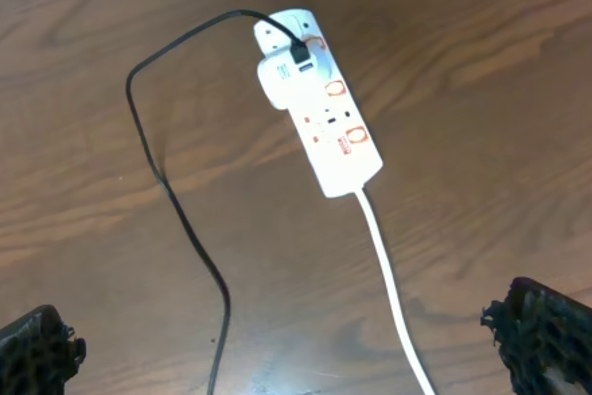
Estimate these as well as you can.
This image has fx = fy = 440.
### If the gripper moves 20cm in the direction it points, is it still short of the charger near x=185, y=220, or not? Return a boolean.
true

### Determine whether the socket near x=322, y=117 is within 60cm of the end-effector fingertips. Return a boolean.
true

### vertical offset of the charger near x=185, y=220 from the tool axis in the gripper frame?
17.2cm down

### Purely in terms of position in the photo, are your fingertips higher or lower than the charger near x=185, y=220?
lower

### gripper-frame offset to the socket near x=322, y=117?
5.1cm right, 6.5cm down, 35.1cm forward

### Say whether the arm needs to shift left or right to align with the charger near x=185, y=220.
left

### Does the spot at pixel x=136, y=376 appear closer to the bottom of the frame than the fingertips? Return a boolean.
true

